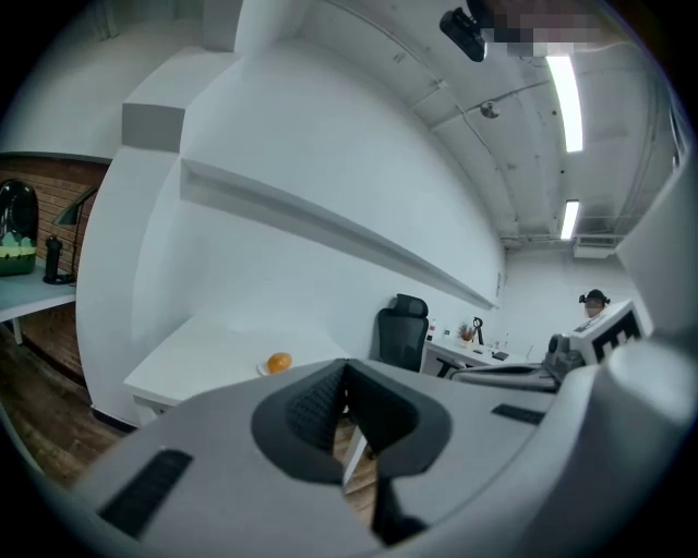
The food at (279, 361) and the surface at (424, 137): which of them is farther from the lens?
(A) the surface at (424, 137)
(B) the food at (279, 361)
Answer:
A
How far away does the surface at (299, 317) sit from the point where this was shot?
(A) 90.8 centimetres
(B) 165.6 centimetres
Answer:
A
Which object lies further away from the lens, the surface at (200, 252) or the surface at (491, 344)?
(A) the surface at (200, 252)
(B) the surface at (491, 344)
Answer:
B
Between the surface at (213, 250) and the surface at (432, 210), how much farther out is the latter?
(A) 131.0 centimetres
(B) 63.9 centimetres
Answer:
B
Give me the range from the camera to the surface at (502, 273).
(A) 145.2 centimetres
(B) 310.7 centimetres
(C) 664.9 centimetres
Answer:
B
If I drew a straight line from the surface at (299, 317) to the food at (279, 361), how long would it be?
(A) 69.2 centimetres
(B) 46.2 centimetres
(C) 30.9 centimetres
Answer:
B
